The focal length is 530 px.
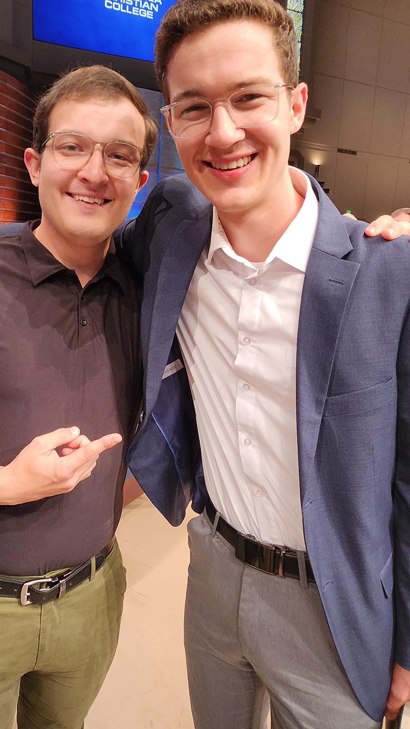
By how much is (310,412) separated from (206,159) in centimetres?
52

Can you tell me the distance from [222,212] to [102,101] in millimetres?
401

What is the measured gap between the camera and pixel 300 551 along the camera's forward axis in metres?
1.11

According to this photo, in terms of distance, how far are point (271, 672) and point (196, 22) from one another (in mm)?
1305

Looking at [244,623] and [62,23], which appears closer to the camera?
[244,623]

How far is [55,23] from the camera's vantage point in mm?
8137

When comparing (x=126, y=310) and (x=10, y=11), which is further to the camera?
(x=10, y=11)

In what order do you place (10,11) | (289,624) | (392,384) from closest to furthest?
(392,384) < (289,624) < (10,11)

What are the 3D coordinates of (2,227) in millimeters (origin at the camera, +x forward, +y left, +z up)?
(1354, 546, 369)

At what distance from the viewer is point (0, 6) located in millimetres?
7069

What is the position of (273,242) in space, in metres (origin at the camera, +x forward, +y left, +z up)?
(1.07, -0.13, 0.25)

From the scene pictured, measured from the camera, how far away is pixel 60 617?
1.20 meters

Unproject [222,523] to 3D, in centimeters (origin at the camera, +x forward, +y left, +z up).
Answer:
(123, -4, -36)

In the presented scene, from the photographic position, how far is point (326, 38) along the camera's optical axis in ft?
40.0

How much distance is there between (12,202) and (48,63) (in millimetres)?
2524

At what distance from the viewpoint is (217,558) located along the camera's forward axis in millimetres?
1223

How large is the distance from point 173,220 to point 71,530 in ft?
2.47

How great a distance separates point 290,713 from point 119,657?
1429mm

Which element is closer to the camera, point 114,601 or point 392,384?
point 392,384

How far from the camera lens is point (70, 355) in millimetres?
1127

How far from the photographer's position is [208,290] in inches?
44.8

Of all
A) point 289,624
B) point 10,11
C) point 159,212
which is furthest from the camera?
point 10,11

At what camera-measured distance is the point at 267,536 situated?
3.71ft
